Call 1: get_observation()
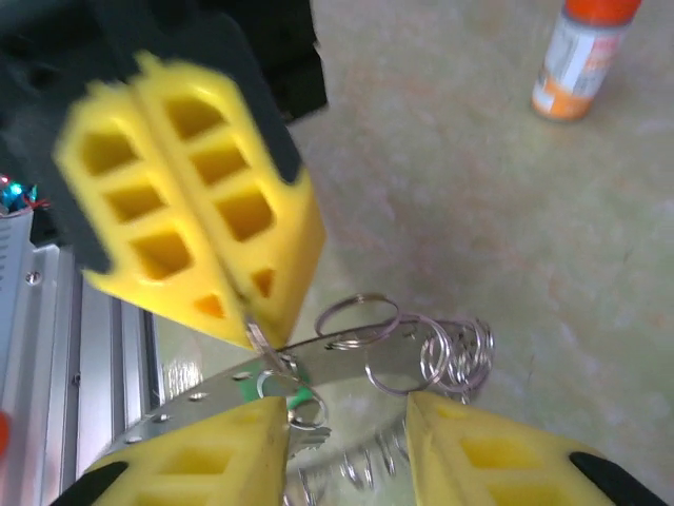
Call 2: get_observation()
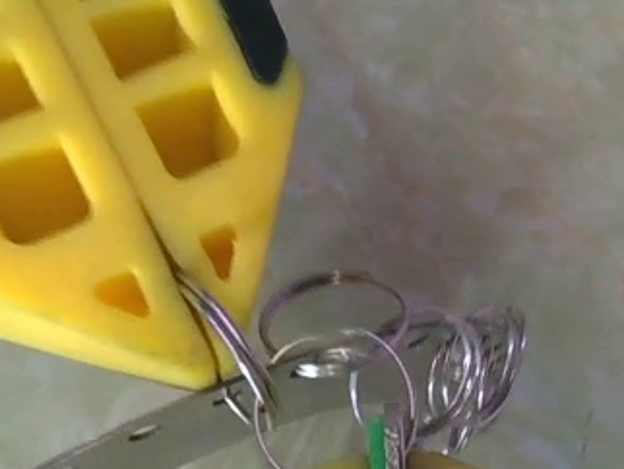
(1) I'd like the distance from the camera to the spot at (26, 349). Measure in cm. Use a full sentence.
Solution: The spot at (26, 349) lies at roughly 26.6 cm from the camera.
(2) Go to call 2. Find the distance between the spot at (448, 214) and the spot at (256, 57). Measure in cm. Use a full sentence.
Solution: The segment joining the spot at (448, 214) and the spot at (256, 57) has a length of 21.9 cm.
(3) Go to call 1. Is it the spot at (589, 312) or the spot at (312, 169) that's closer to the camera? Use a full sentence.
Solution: In the depth comparison of the spot at (589, 312) and the spot at (312, 169), the closer one is the spot at (589, 312).
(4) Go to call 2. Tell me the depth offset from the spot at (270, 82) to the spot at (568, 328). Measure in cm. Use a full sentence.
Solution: Along the optical axis, the spot at (568, 328) is offset behind the spot at (270, 82) by 18.7 cm.
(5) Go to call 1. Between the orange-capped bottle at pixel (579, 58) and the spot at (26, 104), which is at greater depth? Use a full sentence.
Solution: Seen from the camera, of the orange-capped bottle at pixel (579, 58) and the spot at (26, 104) the further one is the orange-capped bottle at pixel (579, 58).
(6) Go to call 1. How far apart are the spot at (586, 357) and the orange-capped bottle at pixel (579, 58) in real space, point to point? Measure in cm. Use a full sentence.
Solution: The direct distance between the spot at (586, 357) and the orange-capped bottle at pixel (579, 58) works out to 23.6 cm.
